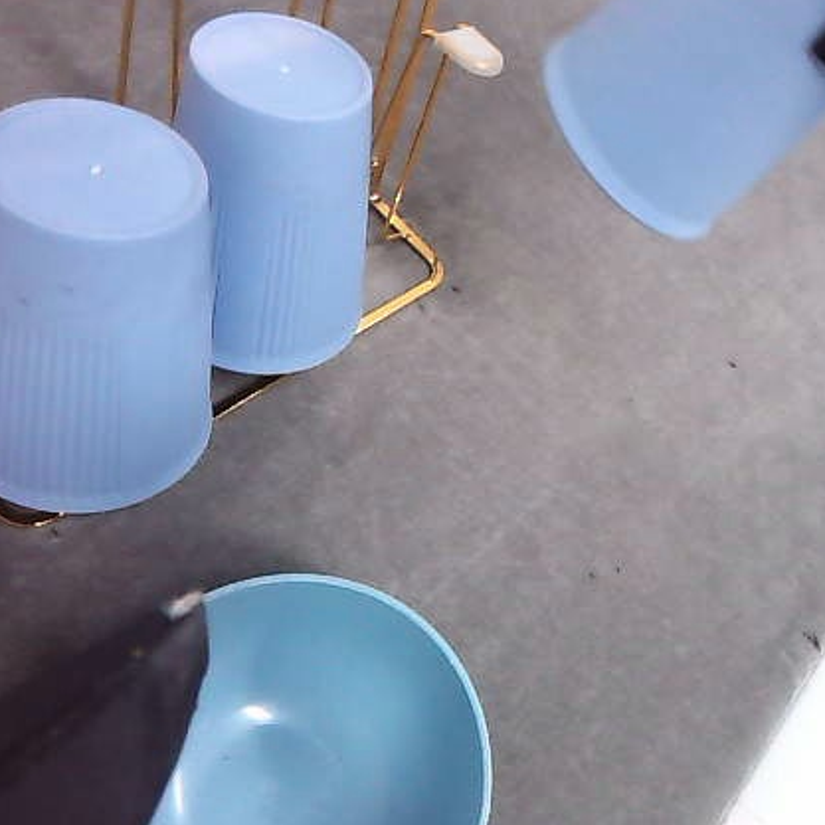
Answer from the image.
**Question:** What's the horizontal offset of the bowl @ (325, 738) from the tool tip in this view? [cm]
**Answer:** 7.8 to the left

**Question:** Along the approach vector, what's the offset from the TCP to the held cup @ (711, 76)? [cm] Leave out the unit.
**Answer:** 5.9

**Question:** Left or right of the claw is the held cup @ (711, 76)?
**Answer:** right

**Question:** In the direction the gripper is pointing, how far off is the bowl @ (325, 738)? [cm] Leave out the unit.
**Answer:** 14.9

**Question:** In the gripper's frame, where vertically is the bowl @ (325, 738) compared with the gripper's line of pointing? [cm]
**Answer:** 15.0 down

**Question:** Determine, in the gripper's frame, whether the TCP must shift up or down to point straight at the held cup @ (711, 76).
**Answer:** up

